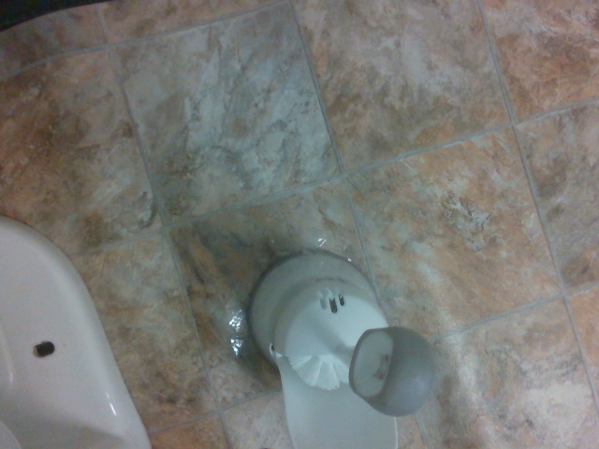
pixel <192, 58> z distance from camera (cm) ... 60.7
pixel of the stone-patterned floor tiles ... <412, 83>
